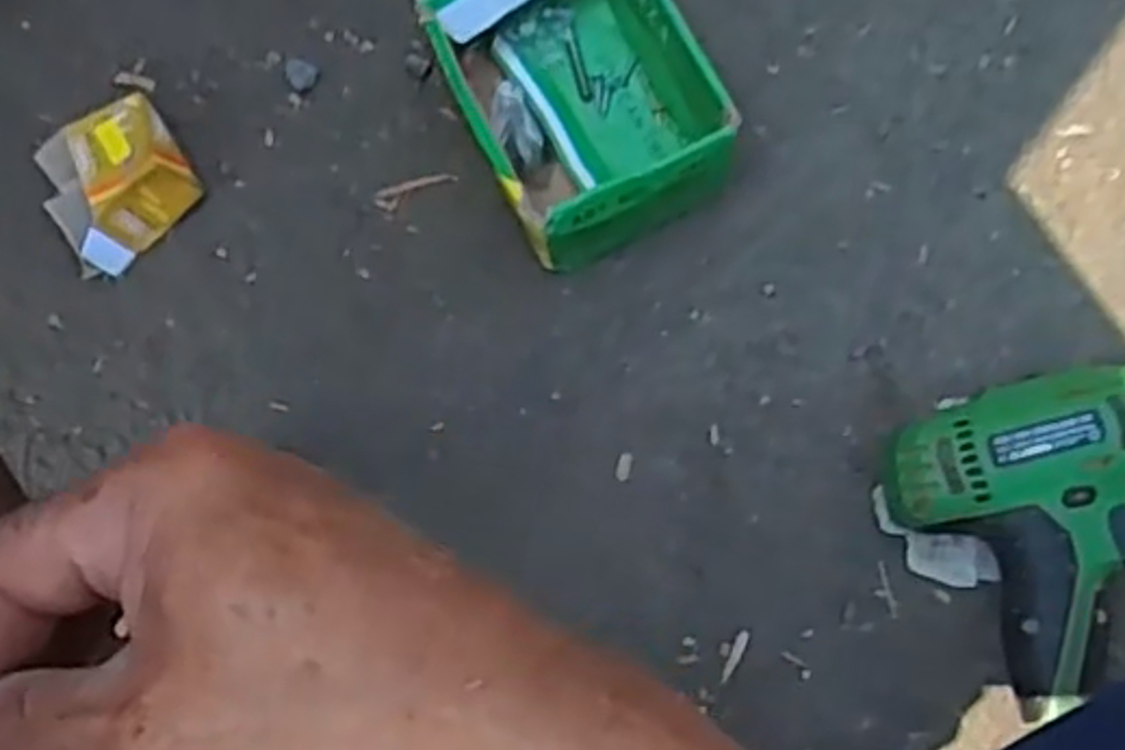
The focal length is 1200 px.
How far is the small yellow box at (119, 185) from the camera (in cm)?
61.7
